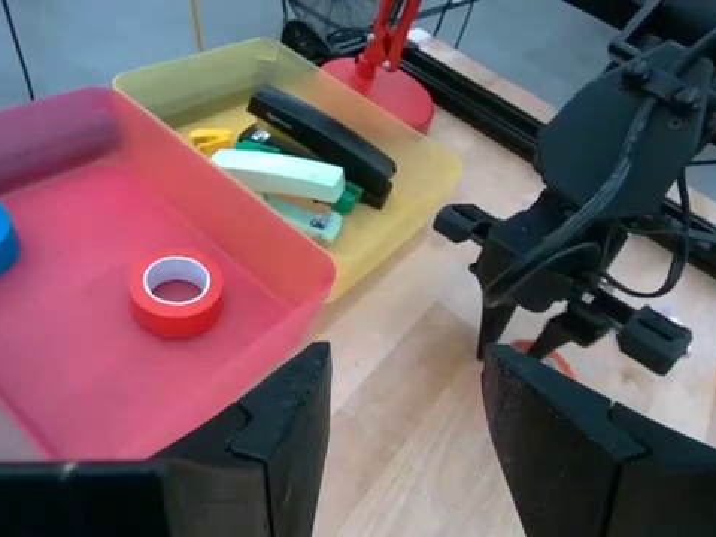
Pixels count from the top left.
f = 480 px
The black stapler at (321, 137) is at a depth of 44 cm.
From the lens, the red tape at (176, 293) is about 35 cm away.
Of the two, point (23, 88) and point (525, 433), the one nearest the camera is point (525, 433).
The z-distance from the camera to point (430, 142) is 45 cm.
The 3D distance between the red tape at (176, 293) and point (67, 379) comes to 9 cm.
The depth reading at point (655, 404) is 39 cm.
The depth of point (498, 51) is 306 cm.
